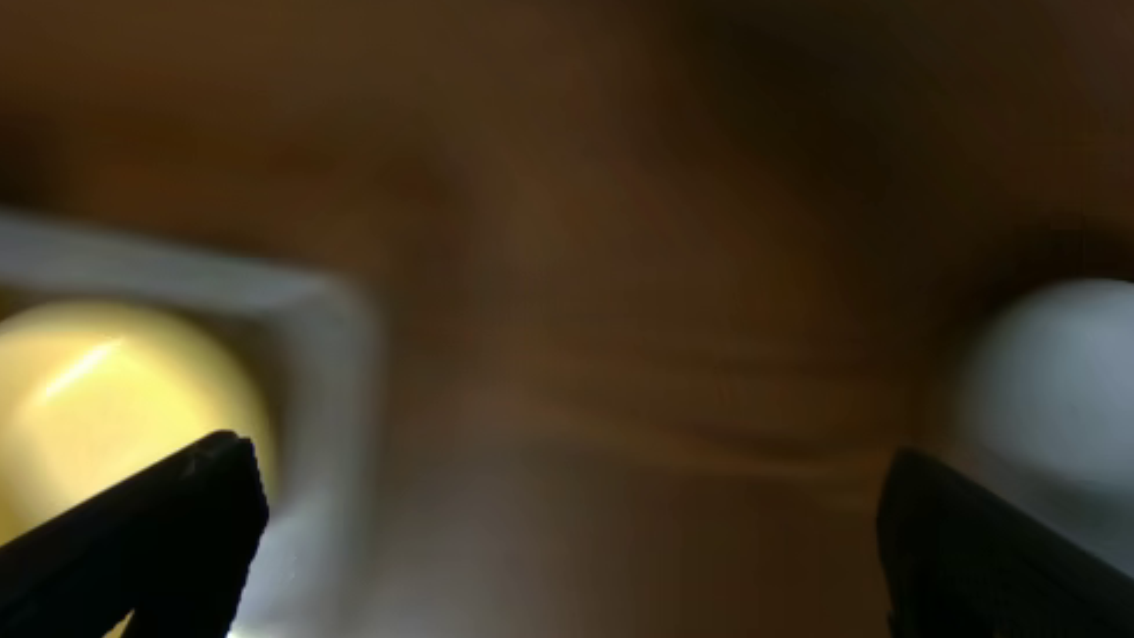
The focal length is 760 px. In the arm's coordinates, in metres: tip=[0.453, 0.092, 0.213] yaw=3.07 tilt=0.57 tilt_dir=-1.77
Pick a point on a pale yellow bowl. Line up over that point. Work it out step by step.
Pale yellow bowl: pixel (93, 383)
Where the gripper would land: (517, 382)
Offset right in the image ≈ -0.173 m
Offset up in the image ≈ -0.001 m
Image right, in the arm's axes = (cos(yaw), sin(yaw)) = (cos(3.07), sin(3.07)) = (-0.997, 0.072)
Image up, in the arm's axes = (-sin(yaw), cos(yaw)) = (-0.072, -0.997)
Move = offset right × image right + offset up × image up = -0.173 × (-0.997, 0.072) + (-0.001) × (-0.072, -0.997) = (0.173, -0.011) m
Target = tip + move = (0.453, 0.092) + (0.173, -0.011) = (0.626, 0.081) m
Length of the move = √(0.173² + (-0.011)²) = 0.173 m
Lined up before the move (within 0.02 m)? 0.173 ≥ 0.02, so no
